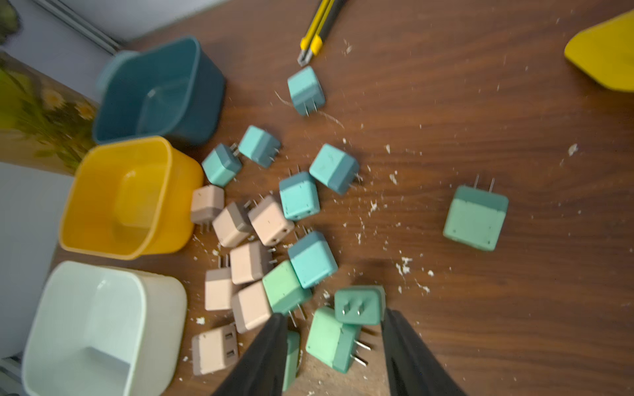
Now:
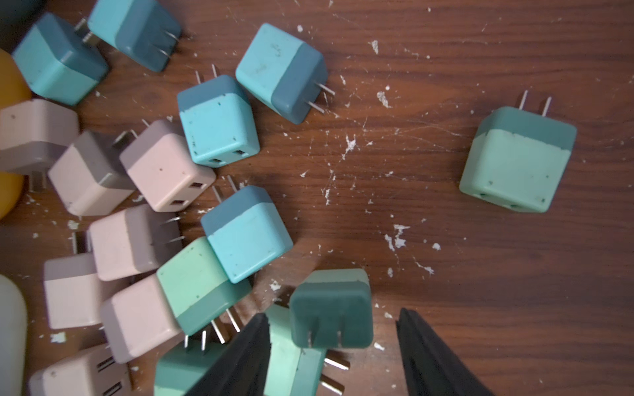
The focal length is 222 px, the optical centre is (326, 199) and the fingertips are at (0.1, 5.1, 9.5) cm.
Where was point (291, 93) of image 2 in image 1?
[338, 180]
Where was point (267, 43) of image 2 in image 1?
[326, 154]
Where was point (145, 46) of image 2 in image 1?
[263, 157]
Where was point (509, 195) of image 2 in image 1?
[466, 239]
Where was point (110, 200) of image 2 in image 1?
[239, 238]
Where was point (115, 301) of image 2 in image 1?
[240, 295]
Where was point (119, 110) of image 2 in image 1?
[244, 188]
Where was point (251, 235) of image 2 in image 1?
[314, 259]
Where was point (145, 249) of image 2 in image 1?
[257, 266]
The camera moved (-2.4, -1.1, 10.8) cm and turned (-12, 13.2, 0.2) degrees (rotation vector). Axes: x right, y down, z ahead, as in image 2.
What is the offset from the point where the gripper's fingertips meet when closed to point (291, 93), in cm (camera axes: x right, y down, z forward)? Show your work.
Match in image 1: (338, 180)
Lens distortion: small, but non-square pixels can throw off triangulation
Depth by eye ≈ 14.8 cm
Right of the camera ≈ -2.4 cm
Down from the camera ≈ -6.6 cm
Offset = (right, down, depth) − fingertips = (-2.4, -6.6, 14.8) − (0.1, 5.1, 9.5) = (-2.5, -11.7, 5.3) cm
Between the fingers? no
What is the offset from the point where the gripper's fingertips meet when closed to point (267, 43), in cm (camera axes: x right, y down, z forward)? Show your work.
Match in image 1: (326, 154)
Lens distortion: small
Without the rotation = (326, 154) rotated by (12, -13.2, -0.2) degrees = (272, 100)
Shift in y = 100 − 43 = 57 px
Pixels from centre = 100 − 199 = -99 px
Depth = (focal length × move down − pixels from centre × move ahead) / shift = (222 × (-1.1) − (-99) × 10.8) / 57 = (-244.2 − (-1069.2)) / 57 = 825 / 57 = 14.5 cm
Right of the camera ≈ -3.9 cm
Down from the camera ≈ -9.5 cm
Offset = (right, down, depth) − fingertips = (-3.9, -9.5, 14.5) − (0.1, 5.1, 9.5) = (-4.0, -14.6, 5.0) cm
Between the fingers? no
